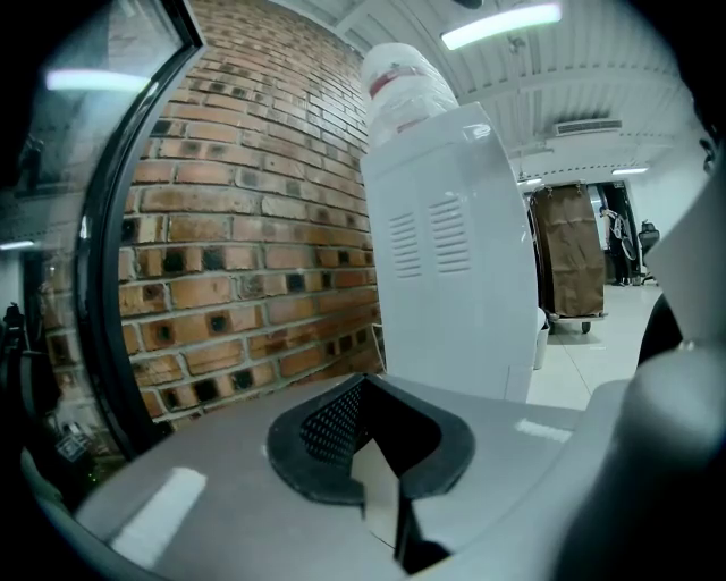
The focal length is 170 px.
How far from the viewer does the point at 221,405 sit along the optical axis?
236mm

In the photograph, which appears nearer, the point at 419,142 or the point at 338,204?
the point at 419,142

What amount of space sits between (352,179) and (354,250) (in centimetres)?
25.6

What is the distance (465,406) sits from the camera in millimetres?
220

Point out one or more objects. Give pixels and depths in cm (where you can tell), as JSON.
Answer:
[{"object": "dispenser", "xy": [454, 250], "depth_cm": 24.7}, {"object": "bottle", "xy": [403, 81]}]

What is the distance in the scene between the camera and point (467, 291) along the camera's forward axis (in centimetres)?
24.0

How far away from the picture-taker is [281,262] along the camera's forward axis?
35.6 centimetres

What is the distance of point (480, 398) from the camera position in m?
0.23

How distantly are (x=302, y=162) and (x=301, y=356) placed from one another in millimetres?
507

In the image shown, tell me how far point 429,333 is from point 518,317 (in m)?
0.15

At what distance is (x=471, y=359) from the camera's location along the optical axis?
24.4cm

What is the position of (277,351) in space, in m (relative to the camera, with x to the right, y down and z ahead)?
(-0.180, 0.131, 0.334)

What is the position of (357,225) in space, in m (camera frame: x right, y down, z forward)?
(-0.012, -0.210, 0.535)

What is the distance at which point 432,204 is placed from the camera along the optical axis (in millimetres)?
257

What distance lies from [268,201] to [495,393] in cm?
58.2

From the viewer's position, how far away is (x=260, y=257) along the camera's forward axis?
322 mm

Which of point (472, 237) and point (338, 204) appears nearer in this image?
point (472, 237)
